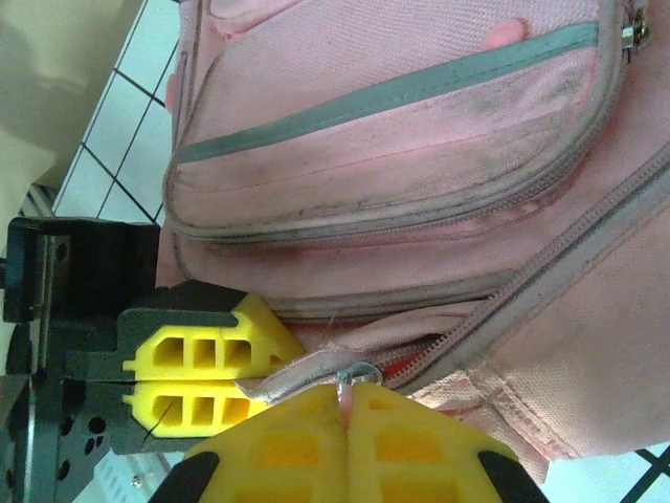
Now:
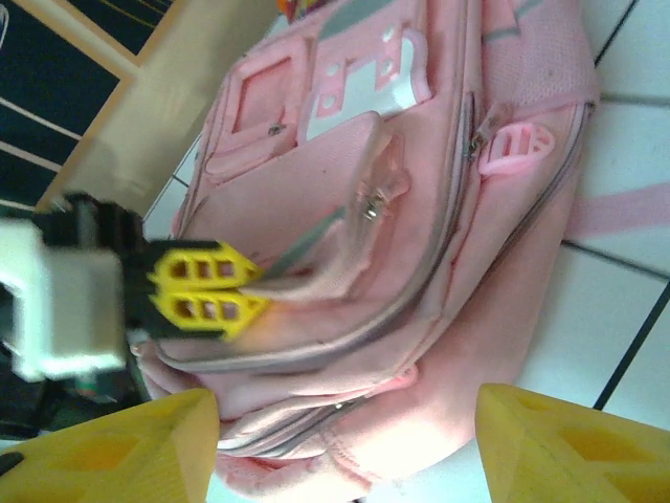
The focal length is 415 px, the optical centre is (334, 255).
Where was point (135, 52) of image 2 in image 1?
out of view
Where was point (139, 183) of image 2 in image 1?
[71, 79]
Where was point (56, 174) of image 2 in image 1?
out of view
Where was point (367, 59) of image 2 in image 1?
out of view
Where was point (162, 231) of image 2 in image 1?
[116, 145]
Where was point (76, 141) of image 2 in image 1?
out of view
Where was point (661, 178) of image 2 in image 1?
out of view
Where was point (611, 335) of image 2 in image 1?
out of view
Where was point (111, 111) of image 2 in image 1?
out of view
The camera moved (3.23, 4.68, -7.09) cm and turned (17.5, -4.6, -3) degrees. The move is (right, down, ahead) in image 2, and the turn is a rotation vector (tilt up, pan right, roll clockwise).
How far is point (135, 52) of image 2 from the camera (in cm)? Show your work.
Same point in image 1: out of view, so can't triangulate
Depth ~ 61.6 cm
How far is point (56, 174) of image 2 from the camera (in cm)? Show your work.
Same point in image 1: out of view, so can't triangulate
Depth ~ 61.4 cm
